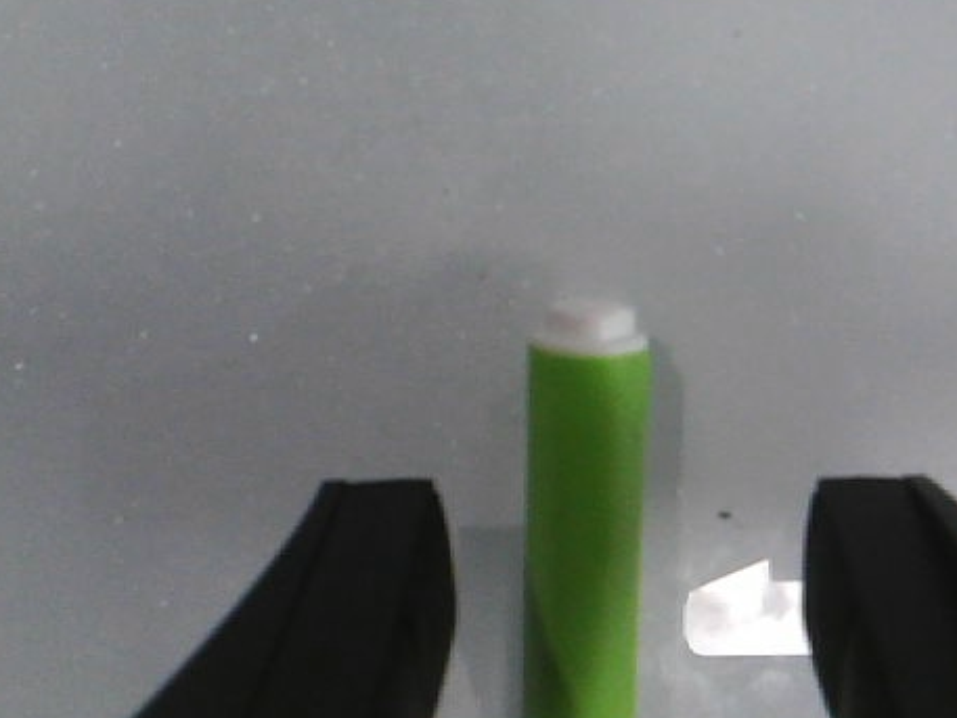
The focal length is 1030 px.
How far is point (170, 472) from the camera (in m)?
0.144
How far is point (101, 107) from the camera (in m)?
0.140
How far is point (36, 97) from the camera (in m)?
0.139
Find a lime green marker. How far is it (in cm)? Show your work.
Position in the image: (589, 352)
Endpoints: (526, 553), (639, 555)
Span in pixels = sqrt((639 - 526)^2 + (555 - 553)^2) = 113 px
True span: about 1.5 cm
Depth = focal length * true span / span in pixels = 1030 * 1.5 / 113 = 13.7 cm
